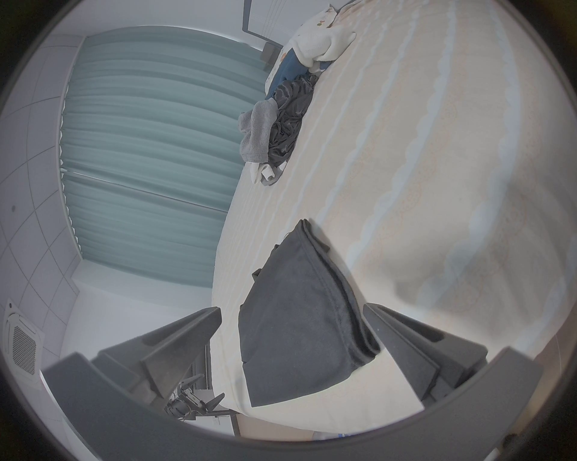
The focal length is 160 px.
> Compare the depth of the spot at (322, 288) and the spot at (241, 107). Which is farther? Tell me briefly.
It would be the spot at (241, 107).
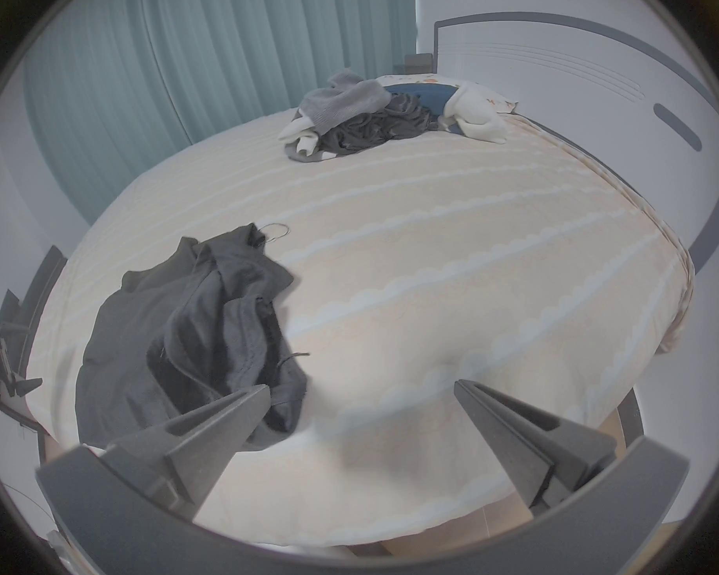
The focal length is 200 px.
> Compare the depth of the spot at (453, 456) and the spot at (517, 203). Which is farther? Tell me briefly.
It would be the spot at (517, 203).
